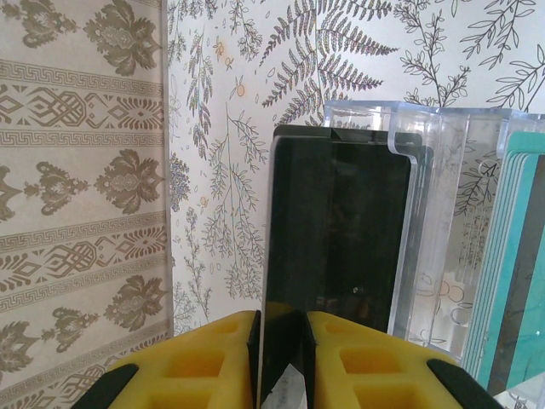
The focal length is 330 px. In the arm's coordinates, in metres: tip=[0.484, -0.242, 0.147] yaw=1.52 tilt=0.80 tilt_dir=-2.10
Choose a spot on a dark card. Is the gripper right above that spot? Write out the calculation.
Dark card: at (336, 231)
Where the gripper would land: (339, 295)
Error right in the picture ≈ 0.001 m
Error up in the picture ≈ 0.023 m
Picture right, in the arm's axes = (cos(yaw), sin(yaw)) = (cos(1.52), sin(1.52)) = (0.051, 0.999)
Picture up, in the arm's axes = (-sin(yaw), cos(yaw)) = (-0.999, 0.051)
Move = error right × picture right + error up × picture up = 0.001 × (0.051, 0.999) + 0.023 × (-0.999, 0.051) = (-0.023, 0.002) m
Target = tip + move = (0.484, -0.242) + (-0.023, 0.002) = (0.461, -0.240) m
Length of the move = √((-0.023)² + 0.002²) = 0.023 m
Lined up (within 0.02 m)? 0.023 ≥ 0.02, so no
